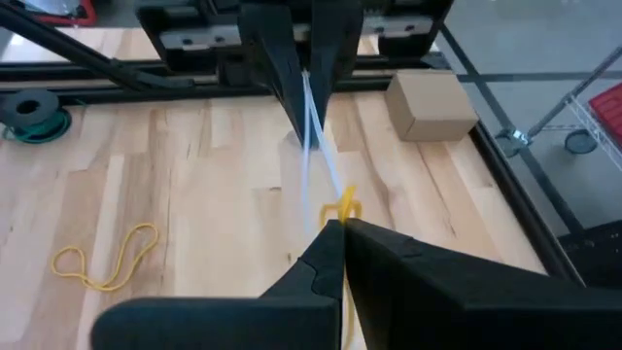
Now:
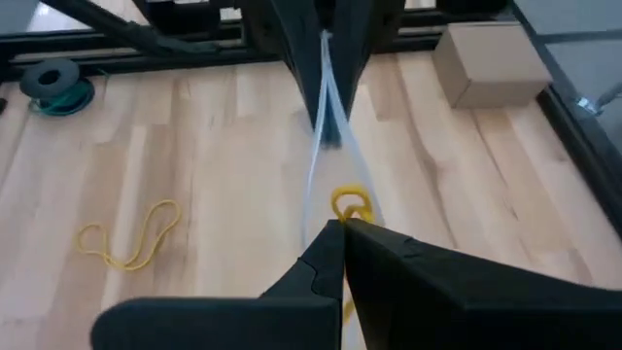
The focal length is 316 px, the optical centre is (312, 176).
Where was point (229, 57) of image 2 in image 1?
[204, 93]
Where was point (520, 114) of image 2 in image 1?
[456, 146]
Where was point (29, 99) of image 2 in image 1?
[4, 127]
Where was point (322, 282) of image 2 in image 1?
on the gripper
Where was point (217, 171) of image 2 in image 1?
[193, 196]
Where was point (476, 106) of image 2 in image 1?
[421, 139]
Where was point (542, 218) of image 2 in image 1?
[475, 233]
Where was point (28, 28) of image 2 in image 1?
[2, 58]
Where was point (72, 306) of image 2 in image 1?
[48, 329]
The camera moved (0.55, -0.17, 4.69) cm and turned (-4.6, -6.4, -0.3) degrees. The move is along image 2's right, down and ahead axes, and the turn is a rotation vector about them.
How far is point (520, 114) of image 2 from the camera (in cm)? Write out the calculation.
In image 1: (456, 146)
Lens distortion: small
Corrected for the turn = (456, 146) rotated by (4.6, 6.4, 0.3) degrees = (503, 118)
Disparity in x = 503 - 520 = -17 px
Pixels from centre = 503 - 312 = 191 px
Depth = (focal length · move right - pixels from centre · move ahead) / disparity = (316 · 0.55 - 191 · 4.69) / (-17) = (173.8 - 895.79) / (-17) = -721.99 / (-17) = 42.5 cm
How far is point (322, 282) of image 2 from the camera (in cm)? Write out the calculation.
In image 1: it moves with the camera, so can't triangulate
Estimated depth ≈ 6.5 cm
